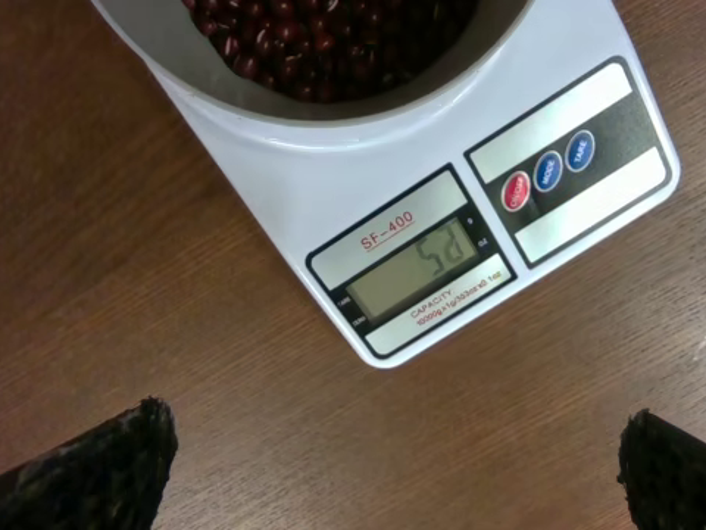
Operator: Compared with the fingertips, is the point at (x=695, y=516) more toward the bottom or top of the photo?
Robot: bottom
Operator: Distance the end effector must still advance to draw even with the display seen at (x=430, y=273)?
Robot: 0.103 m
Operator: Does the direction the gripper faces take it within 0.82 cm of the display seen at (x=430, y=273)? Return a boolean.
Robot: false
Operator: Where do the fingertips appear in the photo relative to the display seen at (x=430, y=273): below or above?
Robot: below
